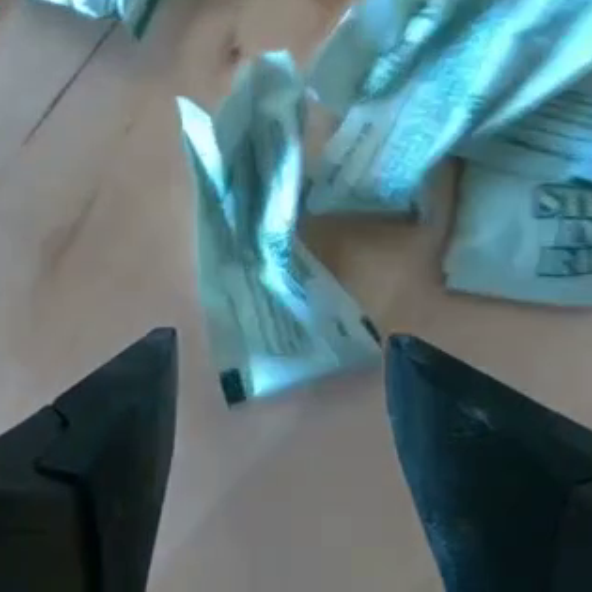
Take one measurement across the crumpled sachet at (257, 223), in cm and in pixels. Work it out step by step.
Real size ≈ 5.3 cm
Edge pixels: (222, 104), (304, 381)
Apparent size = √((304 - 222)² + (381 - 104)²) = 289 px
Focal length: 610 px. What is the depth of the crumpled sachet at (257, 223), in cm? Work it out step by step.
Distance = focal length × real size / apparent size = 610 × 5.3 / 289 = 11.2 cm
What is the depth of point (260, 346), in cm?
11.2
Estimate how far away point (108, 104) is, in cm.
10.9
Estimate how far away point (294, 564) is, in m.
0.125
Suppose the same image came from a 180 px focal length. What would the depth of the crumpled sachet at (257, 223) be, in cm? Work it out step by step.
Distance = focal length × real size / apparent size = 180 × 5.3 / 289 = 3.3 cm
